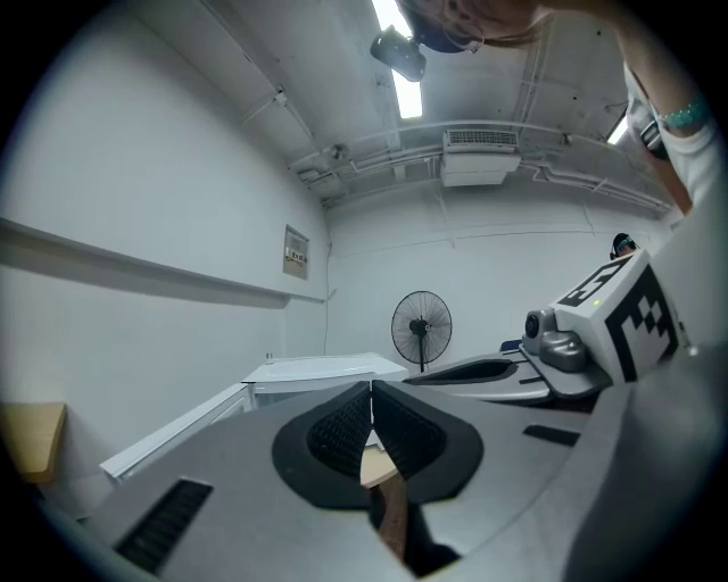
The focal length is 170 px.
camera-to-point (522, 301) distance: 1.7 m
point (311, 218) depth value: 2.2 m
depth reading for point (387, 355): 2.1 m
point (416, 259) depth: 2.1 m
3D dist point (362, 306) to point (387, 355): 0.7 m
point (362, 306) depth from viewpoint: 2.2 m
